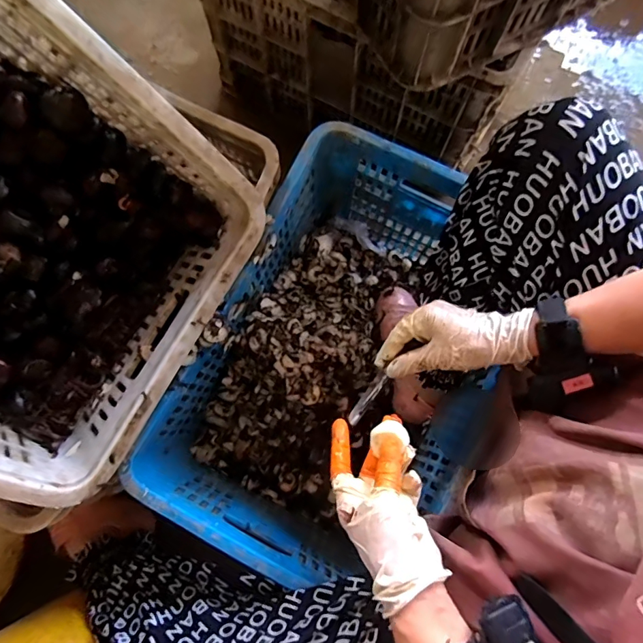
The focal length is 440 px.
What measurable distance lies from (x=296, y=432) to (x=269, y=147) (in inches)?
15.41

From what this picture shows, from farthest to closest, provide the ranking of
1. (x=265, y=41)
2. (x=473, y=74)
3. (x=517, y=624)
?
(x=265, y=41)
(x=473, y=74)
(x=517, y=624)

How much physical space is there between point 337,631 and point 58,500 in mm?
277

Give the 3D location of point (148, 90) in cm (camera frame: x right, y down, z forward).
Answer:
(-15.2, -20.2, 38.2)

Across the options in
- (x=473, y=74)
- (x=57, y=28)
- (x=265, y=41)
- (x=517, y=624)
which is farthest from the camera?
(x=265, y=41)

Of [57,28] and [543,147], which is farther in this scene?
[543,147]

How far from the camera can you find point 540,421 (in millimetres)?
405

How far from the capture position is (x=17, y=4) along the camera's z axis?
335 millimetres

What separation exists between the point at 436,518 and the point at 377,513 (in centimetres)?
12.3

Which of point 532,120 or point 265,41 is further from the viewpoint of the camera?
point 265,41

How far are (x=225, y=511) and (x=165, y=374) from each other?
0.635 feet

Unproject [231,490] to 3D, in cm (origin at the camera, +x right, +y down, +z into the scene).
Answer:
(-12.5, 23.5, 60.6)

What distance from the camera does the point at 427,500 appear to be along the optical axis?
1.694 feet

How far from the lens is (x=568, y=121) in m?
0.386

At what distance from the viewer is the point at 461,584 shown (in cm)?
38.3

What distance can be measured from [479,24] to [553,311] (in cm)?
34.4

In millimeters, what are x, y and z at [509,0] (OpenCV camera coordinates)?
(203, -347, 472)

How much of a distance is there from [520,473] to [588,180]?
26.3 centimetres

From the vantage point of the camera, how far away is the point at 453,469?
19.40 inches

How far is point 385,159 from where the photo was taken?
566mm

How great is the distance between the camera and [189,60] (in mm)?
892

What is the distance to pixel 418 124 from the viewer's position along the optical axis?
0.698m

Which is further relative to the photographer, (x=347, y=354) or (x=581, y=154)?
(x=347, y=354)
